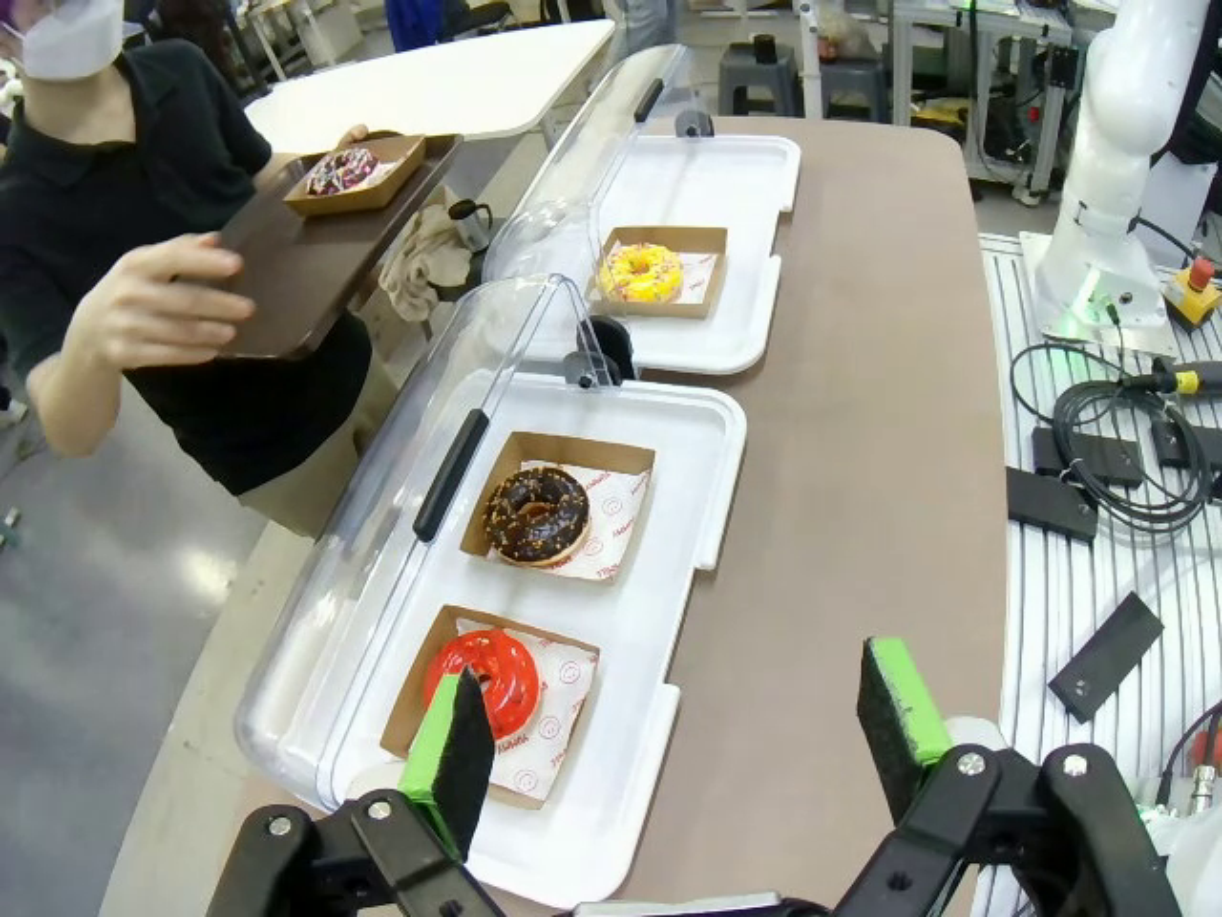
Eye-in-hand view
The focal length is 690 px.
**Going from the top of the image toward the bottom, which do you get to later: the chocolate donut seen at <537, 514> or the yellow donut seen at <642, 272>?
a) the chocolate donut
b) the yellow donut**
a)

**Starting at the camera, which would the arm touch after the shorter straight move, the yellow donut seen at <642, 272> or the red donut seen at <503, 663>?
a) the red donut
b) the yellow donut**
a)

